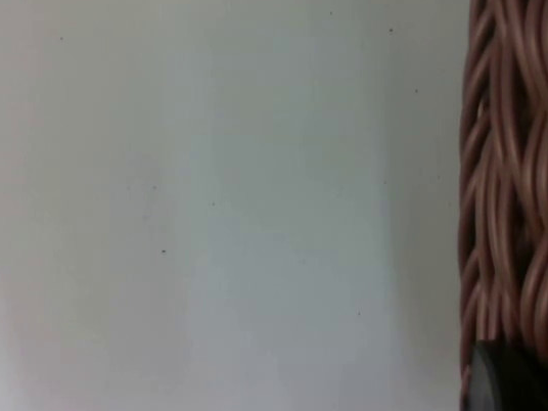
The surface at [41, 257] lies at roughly 23.9 centimetres from the camera.
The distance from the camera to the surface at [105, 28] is 24.2 centimetres.
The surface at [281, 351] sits 27.7 centimetres from the camera.
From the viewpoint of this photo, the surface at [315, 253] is 28.0 centimetres away.
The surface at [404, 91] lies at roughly 29.0 centimetres from the camera.
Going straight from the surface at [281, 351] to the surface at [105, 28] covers 15.2 centimetres.
